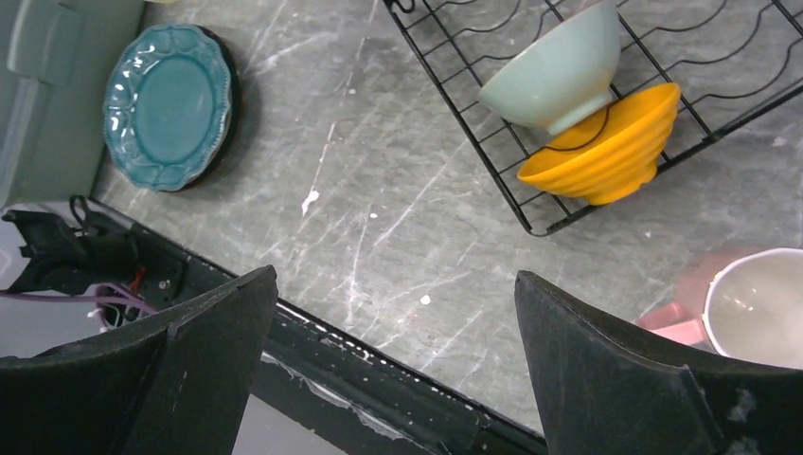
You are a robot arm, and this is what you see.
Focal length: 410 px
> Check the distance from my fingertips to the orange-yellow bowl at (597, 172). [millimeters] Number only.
192
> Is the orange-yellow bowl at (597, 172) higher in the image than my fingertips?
yes
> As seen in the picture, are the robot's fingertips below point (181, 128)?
yes
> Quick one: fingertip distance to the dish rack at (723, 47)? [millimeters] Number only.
379
